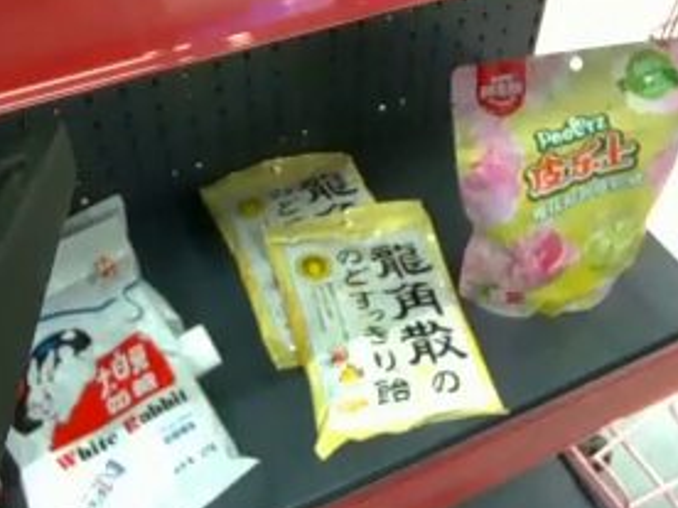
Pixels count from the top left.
Input: Does pixel (163, 50) lie beyond 40 cm of the camera? Write 1 for yes and 0 for no.
Output: 0
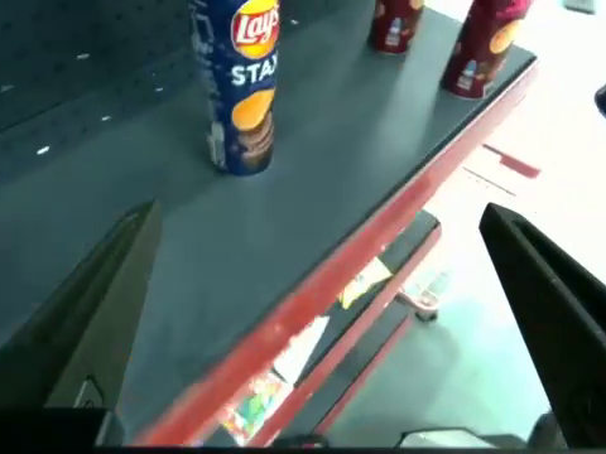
Input: Does the blue chip can located at (237, 87) lie beyond 60 cm of the camera? Write 1 for yes and 0 for no.
Output: 0
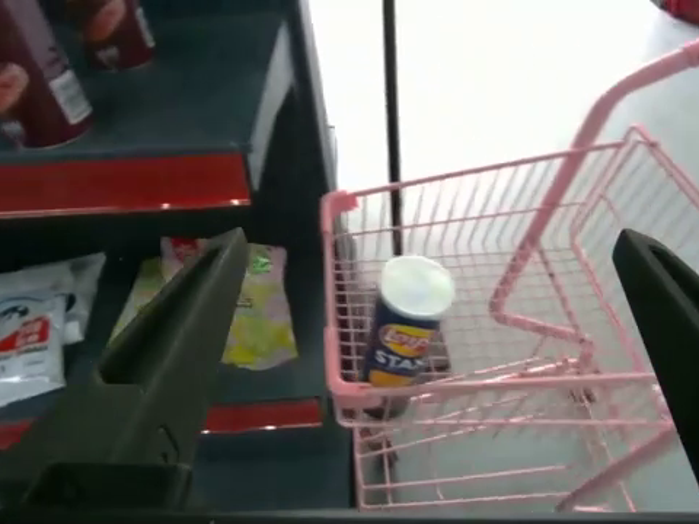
Input: Does pixel (690, 159) lie beyond 400 cm of the camera? Write 1 for yes and 0 for no.
Output: 0
